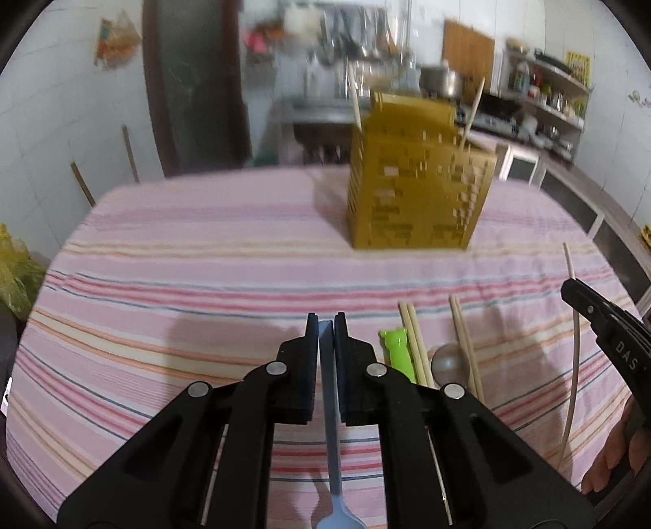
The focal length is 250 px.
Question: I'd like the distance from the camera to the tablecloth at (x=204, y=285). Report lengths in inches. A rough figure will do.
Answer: 9 inches

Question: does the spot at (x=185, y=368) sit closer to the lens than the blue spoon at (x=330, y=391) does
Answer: no

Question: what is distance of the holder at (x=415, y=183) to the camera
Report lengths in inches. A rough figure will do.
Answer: 9 inches

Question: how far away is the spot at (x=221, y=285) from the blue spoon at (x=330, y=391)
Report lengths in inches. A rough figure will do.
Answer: 7 inches

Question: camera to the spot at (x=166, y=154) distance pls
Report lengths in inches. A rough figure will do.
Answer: 52 inches

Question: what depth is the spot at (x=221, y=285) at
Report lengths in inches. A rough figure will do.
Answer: 9 inches

